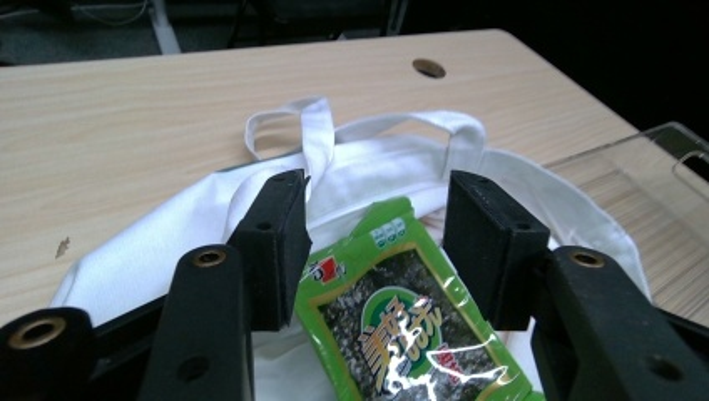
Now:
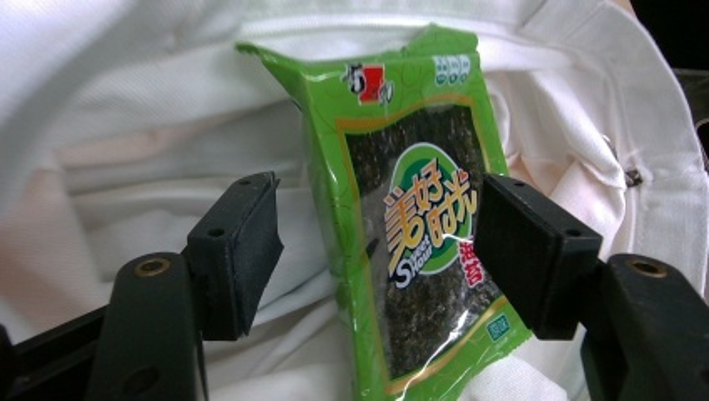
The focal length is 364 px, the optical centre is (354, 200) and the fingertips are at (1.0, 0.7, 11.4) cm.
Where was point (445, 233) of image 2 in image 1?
[419, 347]
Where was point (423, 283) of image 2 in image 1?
[410, 392]
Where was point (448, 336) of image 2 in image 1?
out of view
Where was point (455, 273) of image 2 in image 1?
[437, 377]
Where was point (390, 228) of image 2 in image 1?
[369, 356]
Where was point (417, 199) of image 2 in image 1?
[388, 329]
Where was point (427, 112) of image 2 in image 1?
[378, 268]
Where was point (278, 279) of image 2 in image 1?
out of view
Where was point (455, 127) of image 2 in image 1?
[409, 266]
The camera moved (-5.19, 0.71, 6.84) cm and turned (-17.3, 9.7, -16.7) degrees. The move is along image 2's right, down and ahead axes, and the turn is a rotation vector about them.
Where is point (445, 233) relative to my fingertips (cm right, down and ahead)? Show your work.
In image 1: (419, 347)
Lens distortion: small
With the camera's turn undone = (419, 347) rotated by (17.3, -9.7, 16.7) degrees = (329, 233)
Disparity in x = 329 − 445 = -116 px
Pixels from centre = 329 − 354 = -25 px
Depth = (focal length × move right − pixels from centre × move ahead) ÷ disparity = (364 × (-5.19) − (-25) × 6.84) ÷ (-116) = (-1889.16 − (-171)) ÷ (-116) = -1718.16 ÷ (-116) = 14.8 cm
Right of the camera = (x − centre x) × depth ÷ focal length = (445 − 354) × 14.8 ÷ 364 = 3.7 cm
Down from the camera = (y − centre y) × depth ÷ focal length = (233 − 200) × 14.8 ÷ 364 = 1.3 cm
Offset = (right, down, depth) − fingertips = (3.7, 1.3, 14.8) − (1.0, 0.7, 11.4) = (2.7, 0.6, 3.4) cm
Is that point where the fingertips would close? no
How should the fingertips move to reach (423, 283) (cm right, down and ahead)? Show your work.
In image 1: (410, 392)
Lens distortion: small
With the camera's turn undone = (410, 392) rotated by (17.3, -9.7, 16.7) degrees = (309, 267)
Disparity in x = 309 − 423 = -114 px
Pixels from centre = 309 − 354 = -45 px
Depth = (focal length × move right − pixels from centre × move ahead) ÷ disparity = (364 × (-5.19) − (-45) × 6.84) ÷ (-114) = (-1889.16 − (-307.8)) ÷ (-114) = -1581.36 ÷ (-114) = 13.9 cm
Right of the camera = (x − centre x) × depth ÷ focal length = (423 − 354) × 13.9 ÷ 364 = 2.6 cm
Down from the camera = (y − centre y) × depth ÷ focal length = (283 − 200) × 13.9 ÷ 364 = 3.2 cm
Offset = (right, down, depth) − fingertips = (2.6, 3.2, 13.9) − (1.0, 0.7, 11.4) = (1.6, 2.5, 2.5) cm
Is that point where the fingertips would close? no
